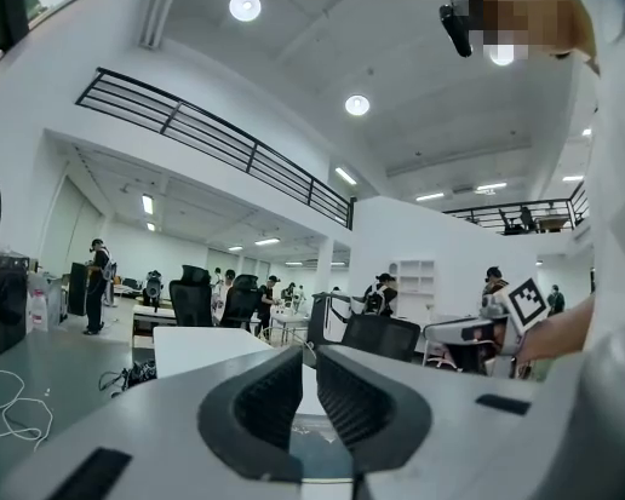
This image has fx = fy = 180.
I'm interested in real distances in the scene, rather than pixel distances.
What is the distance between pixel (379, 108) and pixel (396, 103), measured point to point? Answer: About 0.47 m.
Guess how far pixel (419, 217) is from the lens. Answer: It's about 3.53 m away.
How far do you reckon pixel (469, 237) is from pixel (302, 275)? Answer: I'd say 4.69 m.
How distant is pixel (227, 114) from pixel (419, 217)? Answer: Around 4.34 m.
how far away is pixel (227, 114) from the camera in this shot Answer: I'd estimate 2.77 m.
